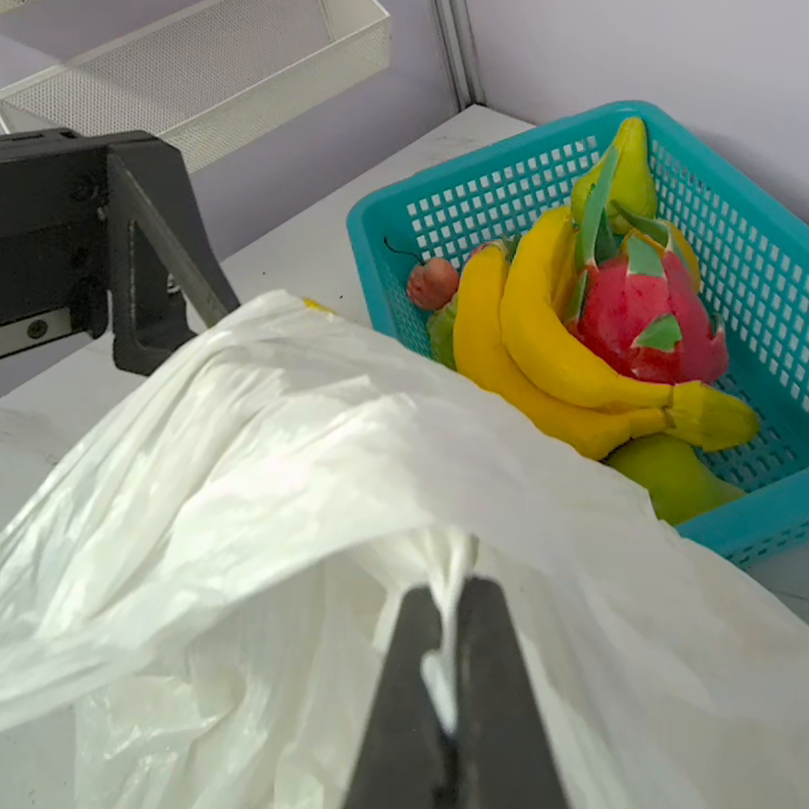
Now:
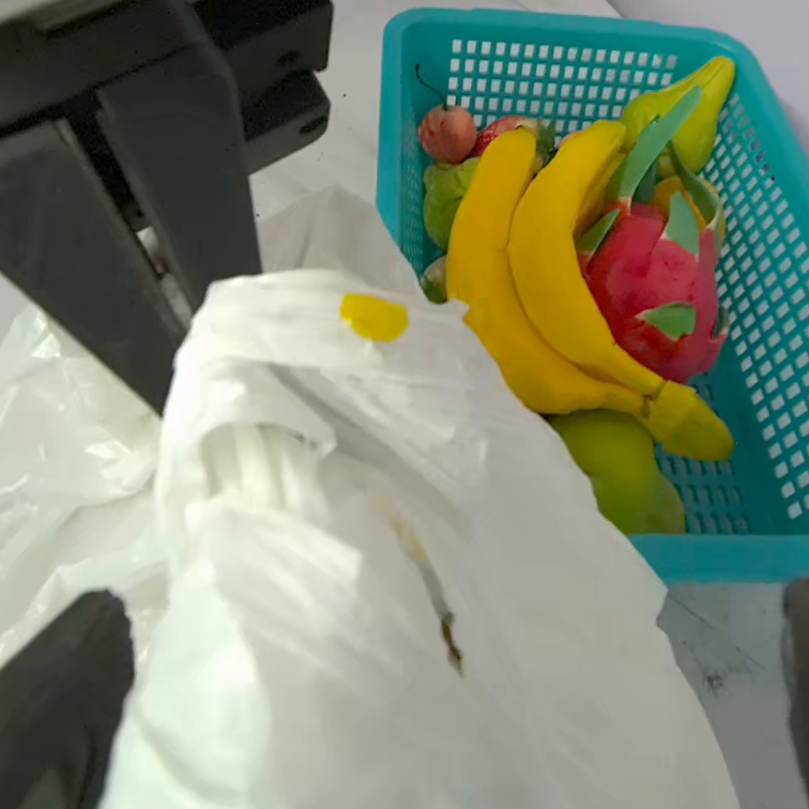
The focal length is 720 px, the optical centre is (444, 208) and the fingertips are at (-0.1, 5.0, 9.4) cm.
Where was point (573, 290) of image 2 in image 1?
[564, 348]
